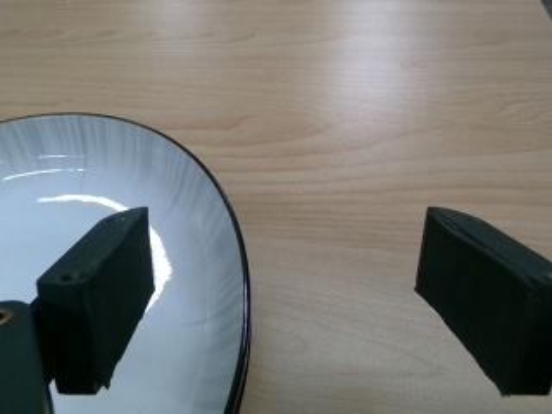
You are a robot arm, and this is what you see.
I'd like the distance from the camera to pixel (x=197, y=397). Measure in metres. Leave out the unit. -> 0.120
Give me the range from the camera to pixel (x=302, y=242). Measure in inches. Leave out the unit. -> 6.9
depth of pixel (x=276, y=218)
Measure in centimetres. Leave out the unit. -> 18.4
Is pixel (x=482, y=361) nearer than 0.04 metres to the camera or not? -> No.
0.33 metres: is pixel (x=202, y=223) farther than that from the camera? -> No.
